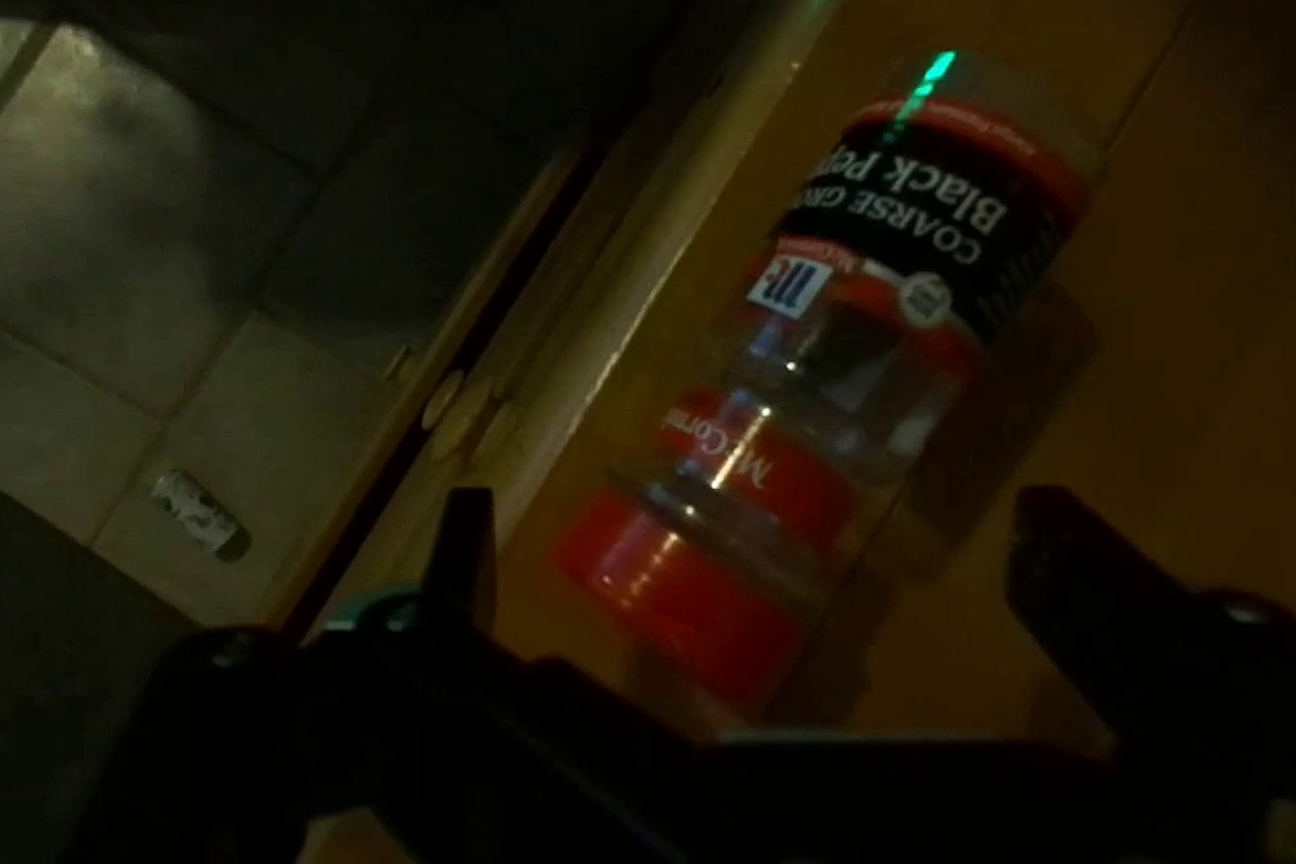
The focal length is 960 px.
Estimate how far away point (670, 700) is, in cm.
23.4
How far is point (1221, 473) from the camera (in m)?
0.270
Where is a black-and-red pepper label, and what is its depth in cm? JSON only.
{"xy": [915, 216], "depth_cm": 18.1}
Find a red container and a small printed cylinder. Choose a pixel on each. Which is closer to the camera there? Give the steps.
Red container: at (843, 371), depth ≈ 18.2 cm
Small printed cylinder: at (194, 514), depth ≈ 100.8 cm
Comparison: 18.2 < 100.8
Closer: red container
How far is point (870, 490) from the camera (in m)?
0.188
